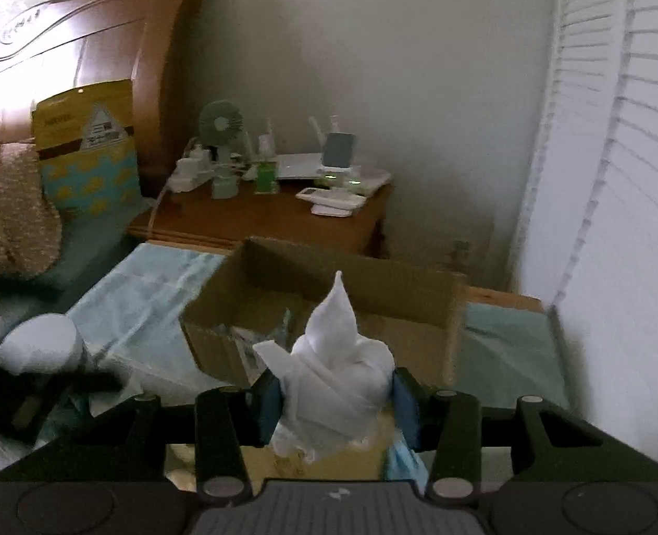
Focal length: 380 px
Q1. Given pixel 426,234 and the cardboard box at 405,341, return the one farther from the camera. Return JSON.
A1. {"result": "pixel 426,234"}

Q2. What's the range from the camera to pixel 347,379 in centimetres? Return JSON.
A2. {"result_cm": 13.3}

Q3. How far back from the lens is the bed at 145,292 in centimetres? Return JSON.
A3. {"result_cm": 44.6}

